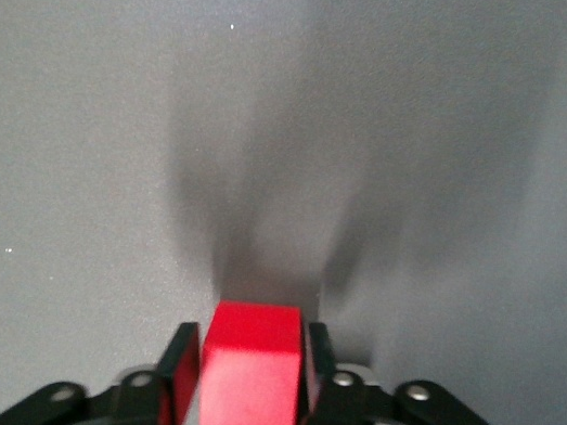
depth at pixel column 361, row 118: 6.3 inches
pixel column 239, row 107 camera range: 6.3 inches
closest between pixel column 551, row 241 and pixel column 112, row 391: pixel column 112, row 391
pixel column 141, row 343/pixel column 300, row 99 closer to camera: pixel column 300, row 99
